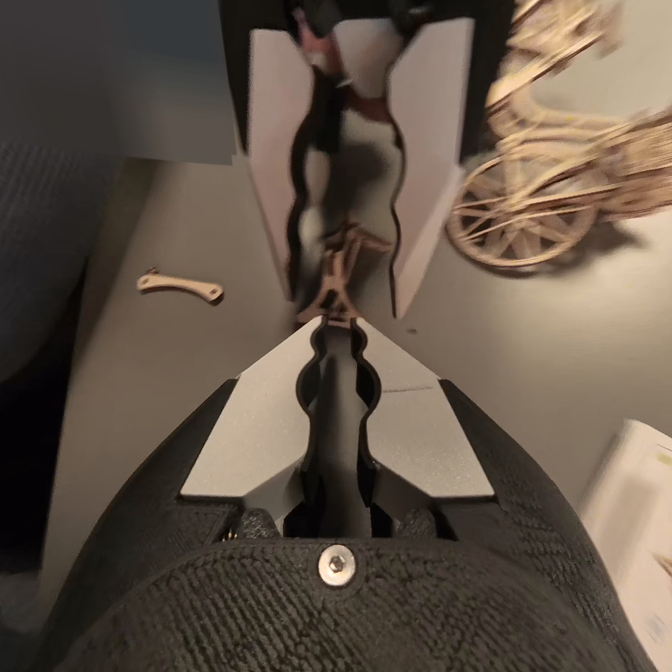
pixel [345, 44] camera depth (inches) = 5.0
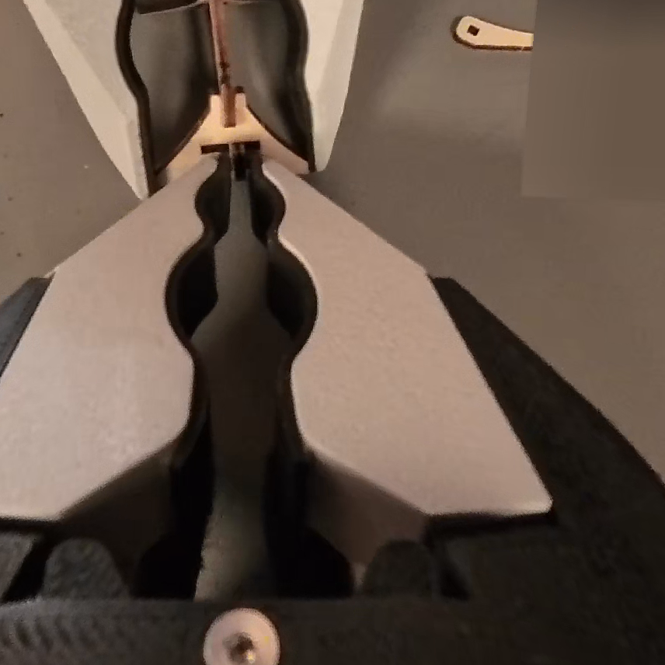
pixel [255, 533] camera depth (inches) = 5.7
